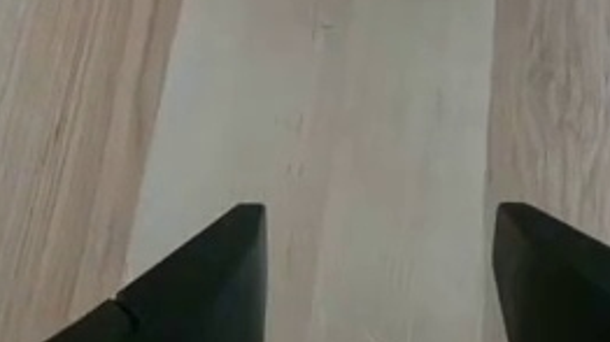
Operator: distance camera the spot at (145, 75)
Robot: About 17.8 cm from the camera.
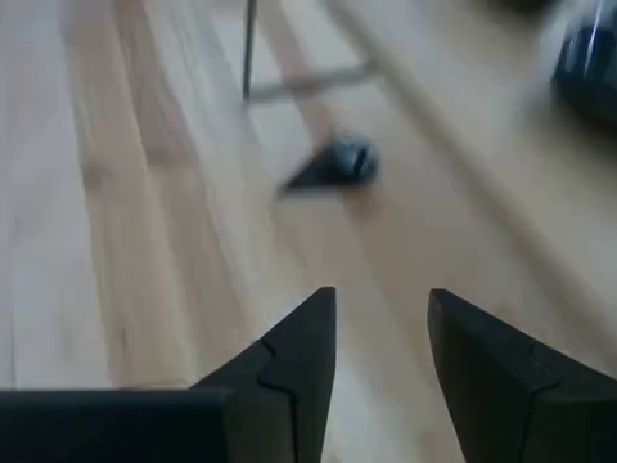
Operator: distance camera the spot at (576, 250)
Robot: About 34.5 cm from the camera.
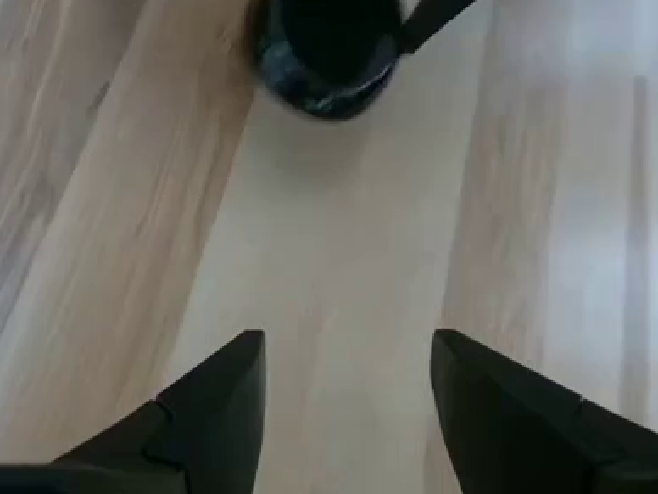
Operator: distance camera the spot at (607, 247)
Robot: About 24.6 cm from the camera.
